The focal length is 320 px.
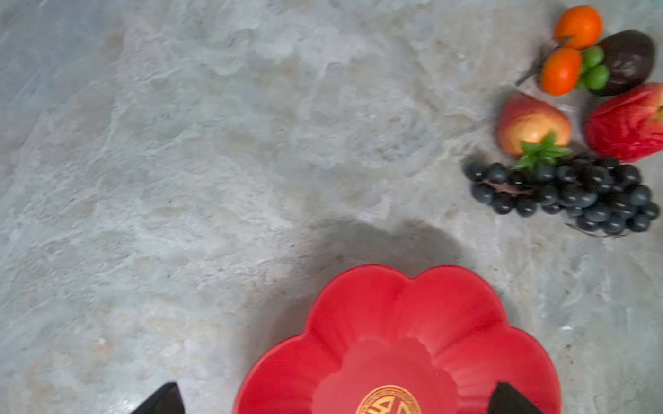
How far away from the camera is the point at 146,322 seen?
240 millimetres

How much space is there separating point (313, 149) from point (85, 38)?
200mm

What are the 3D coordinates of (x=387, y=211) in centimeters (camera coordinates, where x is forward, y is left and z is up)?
(29.3, -5.2, -0.4)

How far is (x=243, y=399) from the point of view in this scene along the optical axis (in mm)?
201

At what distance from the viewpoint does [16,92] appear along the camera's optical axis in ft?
0.812

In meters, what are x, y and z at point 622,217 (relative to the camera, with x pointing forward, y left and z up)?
(0.292, -0.271, -0.009)

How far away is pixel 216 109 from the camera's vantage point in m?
0.276

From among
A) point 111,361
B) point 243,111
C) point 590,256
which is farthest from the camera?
point 590,256

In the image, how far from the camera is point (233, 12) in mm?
293

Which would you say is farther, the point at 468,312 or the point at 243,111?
the point at 243,111

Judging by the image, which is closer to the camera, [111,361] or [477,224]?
[111,361]

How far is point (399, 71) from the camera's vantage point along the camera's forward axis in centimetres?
31.9

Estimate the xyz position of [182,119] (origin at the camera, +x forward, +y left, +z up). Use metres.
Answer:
(0.269, 0.124, 0.068)

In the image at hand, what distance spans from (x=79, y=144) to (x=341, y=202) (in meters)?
0.211

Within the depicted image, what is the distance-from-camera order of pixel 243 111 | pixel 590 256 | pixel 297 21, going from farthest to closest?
pixel 590 256
pixel 297 21
pixel 243 111

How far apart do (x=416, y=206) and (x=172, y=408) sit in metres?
0.252

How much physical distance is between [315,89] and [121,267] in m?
0.211

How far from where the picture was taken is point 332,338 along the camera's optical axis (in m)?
0.245

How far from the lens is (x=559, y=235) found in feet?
1.073

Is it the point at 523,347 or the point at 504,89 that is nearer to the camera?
the point at 523,347

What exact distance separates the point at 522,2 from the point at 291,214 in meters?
0.351

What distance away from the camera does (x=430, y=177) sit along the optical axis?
30.7cm

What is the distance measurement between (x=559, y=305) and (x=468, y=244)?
11.3 centimetres
